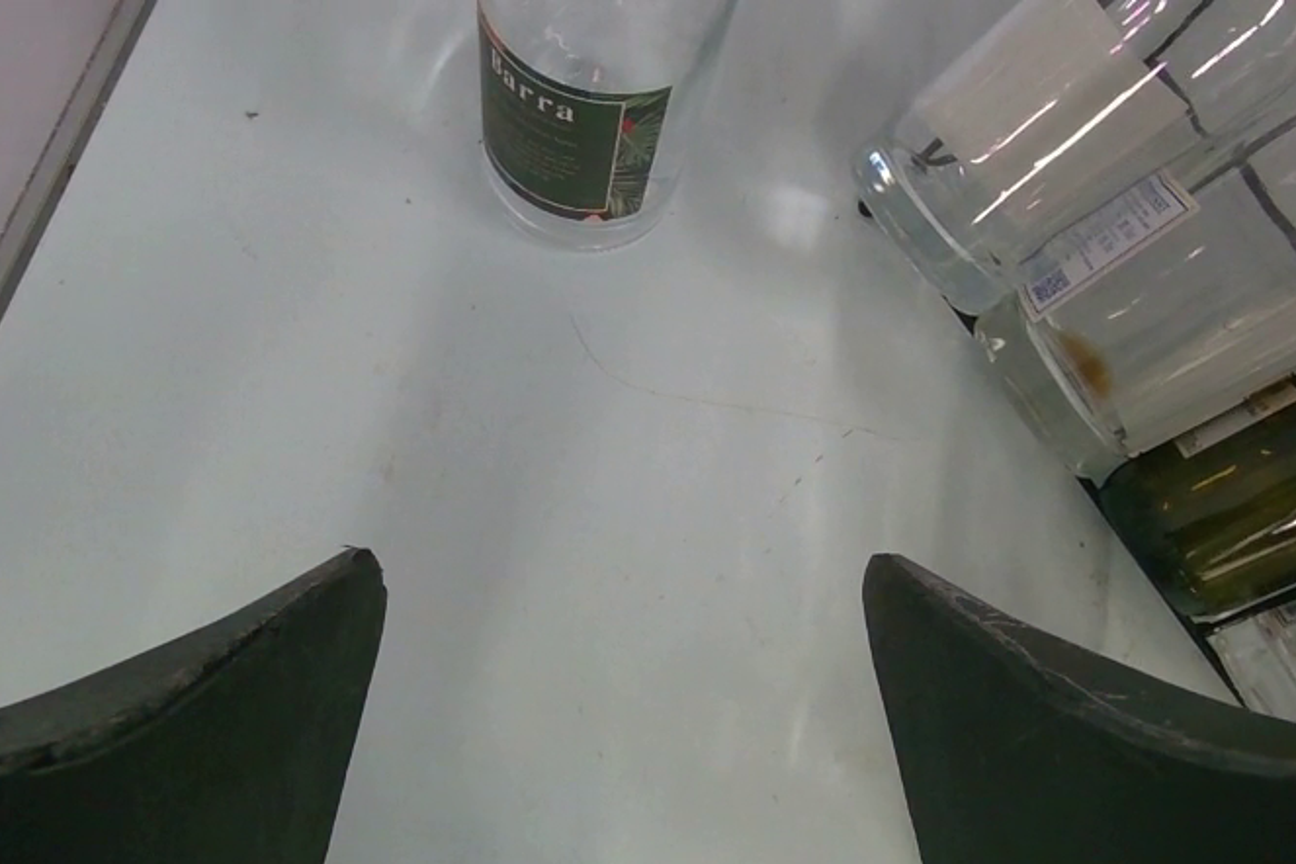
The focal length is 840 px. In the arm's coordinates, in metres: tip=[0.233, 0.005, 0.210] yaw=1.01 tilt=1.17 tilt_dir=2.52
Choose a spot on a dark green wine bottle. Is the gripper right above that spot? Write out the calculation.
Dark green wine bottle: at (1265, 499)
Spot straight below the gripper: (557, 652)
Error right in the picture: about 0.265 m
Error up in the picture: about 0.053 m
Picture right, in the arm's axes = (cos(yaw), sin(yaw)) = (cos(1.01), sin(1.01)) = (0.532, 0.847)
Picture up, in the arm's axes = (-sin(yaw), cos(yaw)) = (-0.847, 0.532)
Move = error right * picture right + error up * picture up = 0.265 * (0.532, 0.847) + 0.053 * (-0.847, 0.532) = (0.096, 0.253) m
Target = tip + move = (0.233, 0.005) + (0.096, 0.253) = (0.329, 0.258) m
Distance to move = sqrt(0.096^2 + 0.253^2) = 0.271 m
Lined up (within 0.02 m)? 0.271 >= 0.02, so no
